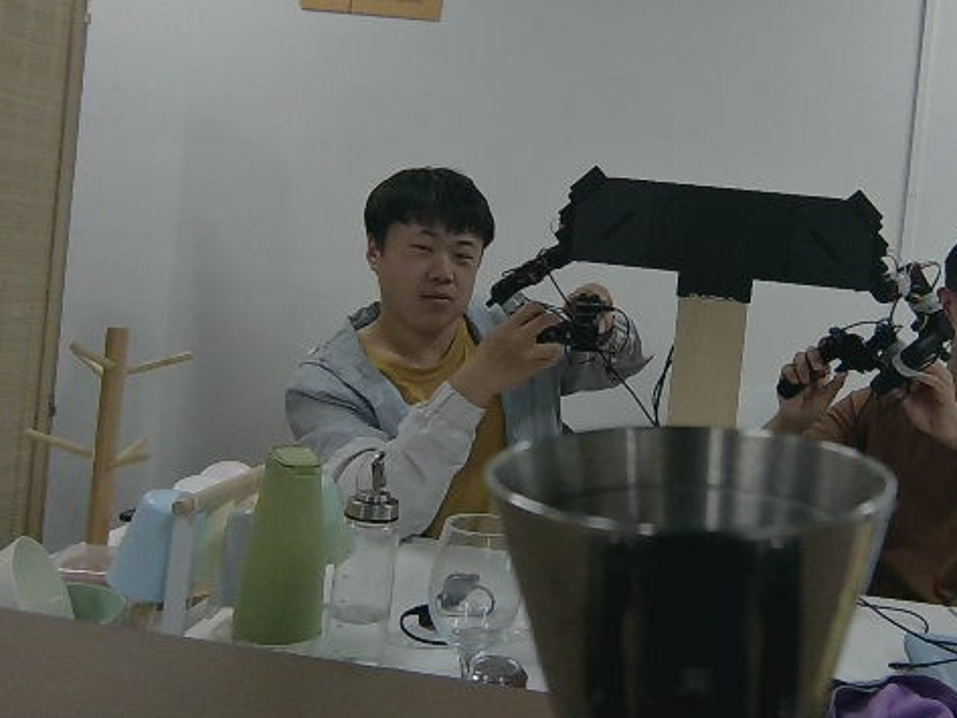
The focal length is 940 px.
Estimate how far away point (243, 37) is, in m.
2.693
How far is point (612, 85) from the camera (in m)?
2.618
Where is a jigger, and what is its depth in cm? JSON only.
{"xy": [688, 684], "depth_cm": 24.0}
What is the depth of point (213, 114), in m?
2.697
